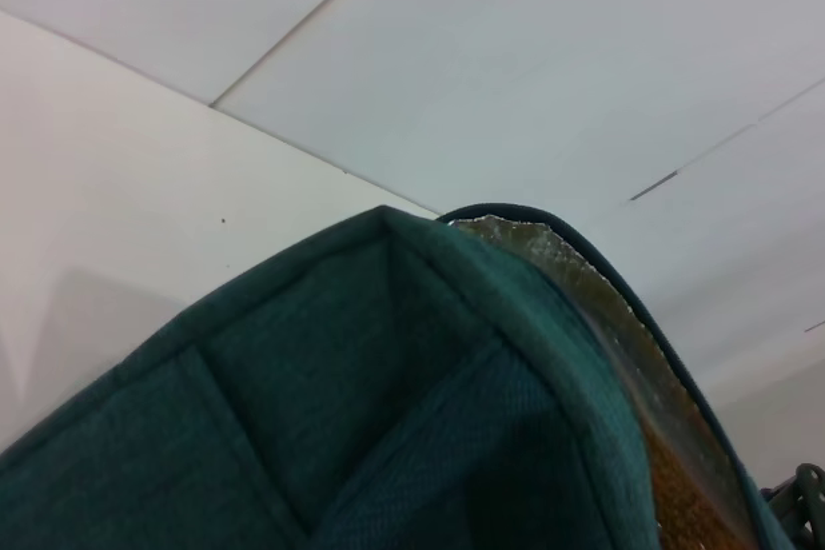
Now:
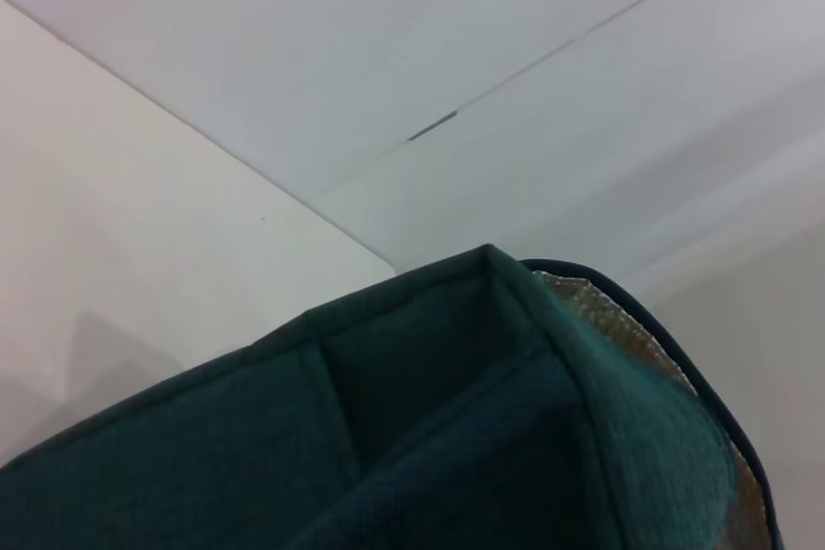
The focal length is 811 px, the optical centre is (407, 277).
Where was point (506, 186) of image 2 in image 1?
[735, 225]
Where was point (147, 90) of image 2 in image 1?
[406, 194]
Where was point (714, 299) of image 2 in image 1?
out of view
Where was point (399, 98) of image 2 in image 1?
[619, 169]
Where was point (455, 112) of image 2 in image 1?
[675, 173]
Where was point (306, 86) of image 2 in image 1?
[533, 173]
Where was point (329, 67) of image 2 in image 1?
[553, 157]
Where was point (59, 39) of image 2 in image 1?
[342, 171]
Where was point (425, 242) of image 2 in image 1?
[654, 279]
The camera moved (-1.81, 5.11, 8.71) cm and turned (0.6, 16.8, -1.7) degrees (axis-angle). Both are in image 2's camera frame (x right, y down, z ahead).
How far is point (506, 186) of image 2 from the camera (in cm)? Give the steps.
In image 1: (735, 225)
Lens distortion: small
Corrected for the turn = (735, 225) rotated by (-0.6, -16.8, 1.7) degrees = (482, 243)
Disparity in y = 243 - 186 = 57 px
Pixels from centre = 243 - 277 = -34 px
Depth = (focal length * move down - pixels from centre * move ahead) / disparity = (811 * 5.11 - (-34) * 8.71) / 57 = (4144.21 - (-296.14)) / 57 = 4440.35 / 57 = 77.9 cm
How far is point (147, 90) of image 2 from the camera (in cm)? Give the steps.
In image 1: (406, 194)
Lens distortion: small
Corrected for the turn = (406, 194) rotated by (-0.6, -16.8, 1.7) degrees = (164, 195)
Disparity in y = 195 - 90 = 105 px
Pixels from centre = 195 - 277 = -82 px
Depth = (focal length * move down - pixels from centre * move ahead) / disparity = (811 * 5.11 - (-82) * 8.71) / 105 = (4144.21 - (-714.22)) / 105 = 4858.43 / 105 = 46.3 cm
